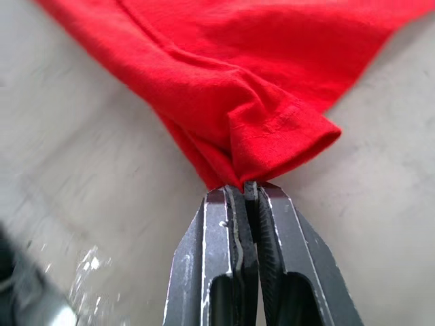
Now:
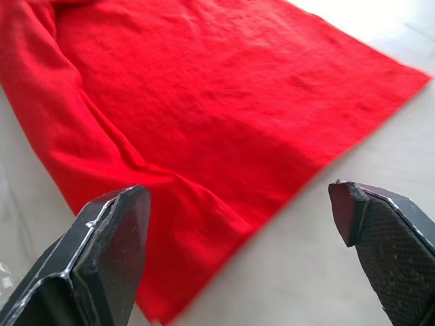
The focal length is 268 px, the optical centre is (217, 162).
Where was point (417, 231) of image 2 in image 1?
on the gripper
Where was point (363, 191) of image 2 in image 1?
on the gripper
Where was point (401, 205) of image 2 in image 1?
on the gripper
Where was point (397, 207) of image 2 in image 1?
on the gripper
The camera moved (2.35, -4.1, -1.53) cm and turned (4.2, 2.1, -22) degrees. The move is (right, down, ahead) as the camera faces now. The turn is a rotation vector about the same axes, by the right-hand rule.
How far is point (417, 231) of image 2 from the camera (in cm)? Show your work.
Same point in image 1: it moves with the camera, so can't triangulate
Estimated depth ≈ 6.2 cm
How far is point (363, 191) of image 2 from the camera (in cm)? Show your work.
Same point in image 1: it moves with the camera, so can't triangulate
Estimated depth ≈ 8.2 cm
